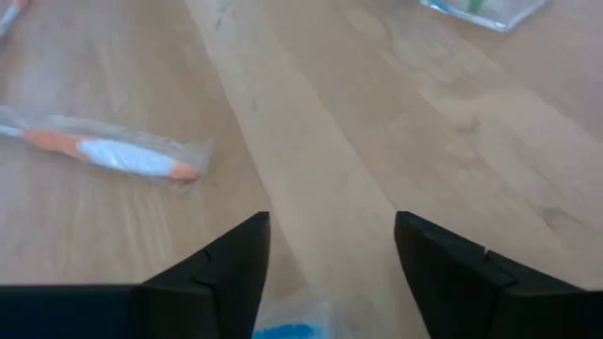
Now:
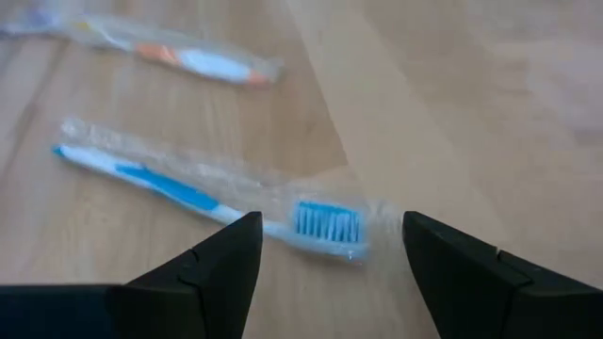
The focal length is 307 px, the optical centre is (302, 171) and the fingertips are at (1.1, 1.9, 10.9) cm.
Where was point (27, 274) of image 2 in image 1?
out of view
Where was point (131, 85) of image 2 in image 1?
[26, 185]
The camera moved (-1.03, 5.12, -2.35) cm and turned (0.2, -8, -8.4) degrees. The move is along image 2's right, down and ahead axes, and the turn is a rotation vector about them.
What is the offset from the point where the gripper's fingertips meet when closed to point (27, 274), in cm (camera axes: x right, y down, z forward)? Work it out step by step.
Same point in image 1: out of view, so can't triangulate
Depth by eye ~ 14.1 cm
Right of the camera ~ -12.8 cm
Down from the camera ~ 4.8 cm
Offset = (right, down, depth) - fingertips = (-12.8, 4.8, 14.1) - (1.1, 1.9, 10.9) = (-13.9, 2.9, 3.2) cm
Would closing now pinch that exact spot? no
